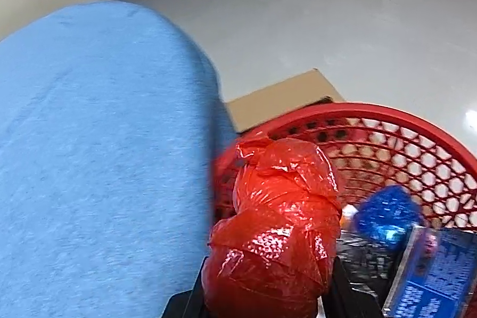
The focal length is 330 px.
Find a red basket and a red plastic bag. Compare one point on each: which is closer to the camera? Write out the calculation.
Red basket: at (376, 147), depth ≈ 28.3 cm
Red plastic bag: at (267, 269), depth ≈ 8.5 cm
Comparison: 8.5 < 28.3
Answer: red plastic bag
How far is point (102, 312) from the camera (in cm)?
15.3
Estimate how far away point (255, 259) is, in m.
0.085
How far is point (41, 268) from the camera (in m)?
0.173
